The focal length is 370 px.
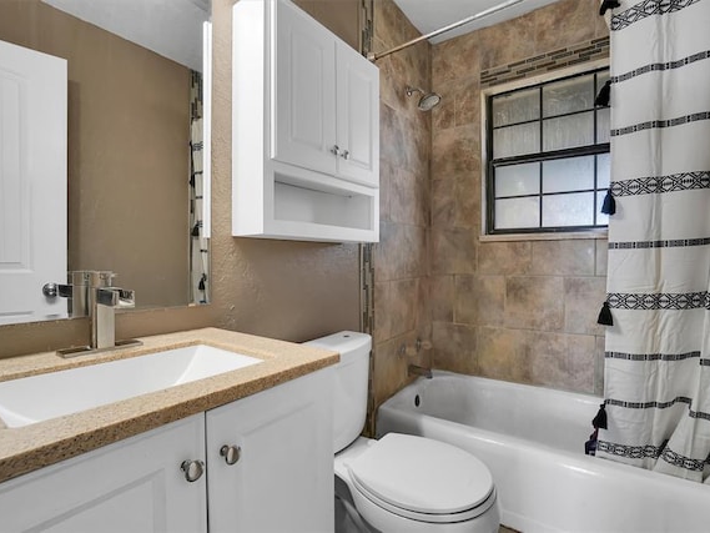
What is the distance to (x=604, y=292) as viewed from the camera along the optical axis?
2.06 meters

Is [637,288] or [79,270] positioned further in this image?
[637,288]

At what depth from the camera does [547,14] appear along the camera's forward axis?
2180 mm

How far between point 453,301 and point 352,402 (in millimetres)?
1320

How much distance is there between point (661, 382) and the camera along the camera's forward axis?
4.57 feet

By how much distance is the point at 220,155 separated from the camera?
126 cm

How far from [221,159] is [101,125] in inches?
13.9

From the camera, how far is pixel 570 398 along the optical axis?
2.09m

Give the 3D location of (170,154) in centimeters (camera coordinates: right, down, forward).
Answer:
(-56, -34, 114)

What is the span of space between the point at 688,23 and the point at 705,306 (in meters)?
1.02

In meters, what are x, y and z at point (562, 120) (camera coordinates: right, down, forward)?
(1.27, -0.89, 2.29)

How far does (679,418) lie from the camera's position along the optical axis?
55.3 inches

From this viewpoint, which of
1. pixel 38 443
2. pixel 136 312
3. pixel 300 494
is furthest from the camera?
pixel 136 312

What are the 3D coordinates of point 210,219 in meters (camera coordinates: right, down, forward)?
(-0.48, -0.16, 1.23)

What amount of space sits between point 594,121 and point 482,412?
186 cm

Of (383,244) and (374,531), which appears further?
(383,244)

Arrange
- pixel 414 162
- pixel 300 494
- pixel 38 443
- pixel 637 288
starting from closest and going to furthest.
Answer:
pixel 38 443
pixel 300 494
pixel 637 288
pixel 414 162

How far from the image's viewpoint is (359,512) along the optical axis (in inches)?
46.3

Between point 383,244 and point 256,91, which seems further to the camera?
point 383,244

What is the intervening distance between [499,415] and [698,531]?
1.09 m

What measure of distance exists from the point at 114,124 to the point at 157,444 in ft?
2.81

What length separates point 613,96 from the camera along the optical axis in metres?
1.48

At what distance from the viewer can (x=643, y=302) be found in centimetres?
140
